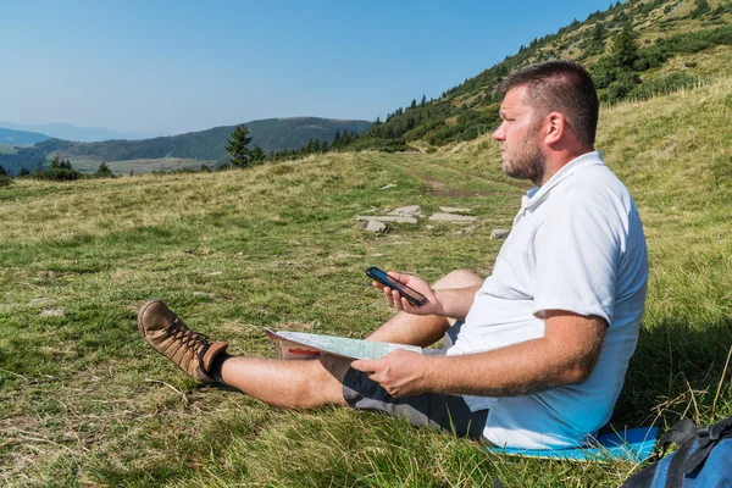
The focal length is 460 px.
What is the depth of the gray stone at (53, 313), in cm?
419.9
